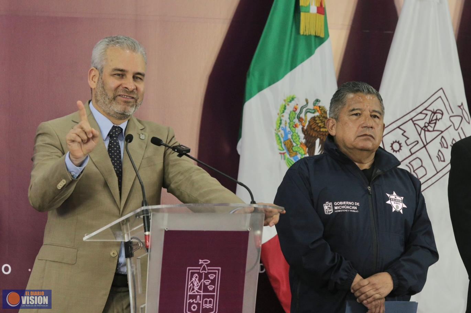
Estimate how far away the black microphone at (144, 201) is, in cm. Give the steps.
Edges: (127, 134), (149, 245)
Real size parallel to the image plane ≈ 31.2 cm
Apparent size = √((149 − 127)² + (245 − 134)²) = 113 px
Focal length ≈ 2120 px
Depth = focal length × real size / apparent size = 2120 × 31.2 / 113 = 585.3 cm
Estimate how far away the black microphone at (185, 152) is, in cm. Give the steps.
Edges: (151, 137), (254, 200)
Real size parallel to the image plane ≈ 34.6 cm
Apparent size = √((254 − 151)² + (200 − 137)²) = 121 px
Depth = focal length × real size / apparent size = 2120 × 34.6 / 121 = 606.2 cm
